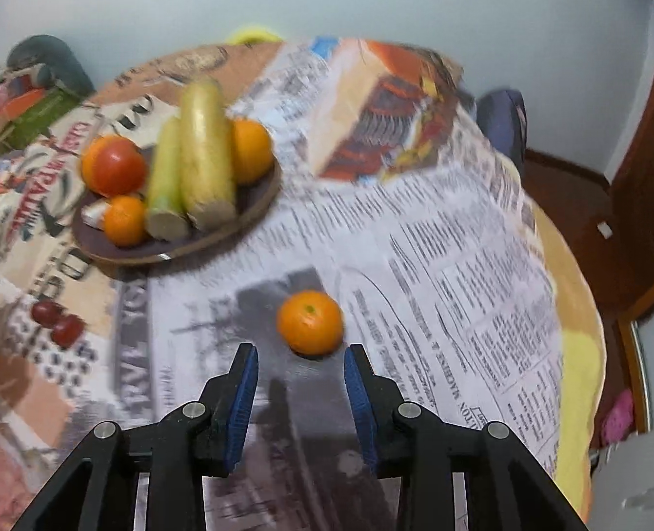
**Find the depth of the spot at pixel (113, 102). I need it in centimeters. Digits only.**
36.4

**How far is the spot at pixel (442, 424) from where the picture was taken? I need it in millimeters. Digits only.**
71

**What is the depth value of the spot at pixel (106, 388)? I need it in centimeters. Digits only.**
13.2

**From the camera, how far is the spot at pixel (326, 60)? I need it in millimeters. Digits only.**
389

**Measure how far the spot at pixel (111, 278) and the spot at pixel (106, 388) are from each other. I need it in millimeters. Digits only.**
89

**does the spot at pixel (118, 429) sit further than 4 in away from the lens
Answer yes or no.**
No.

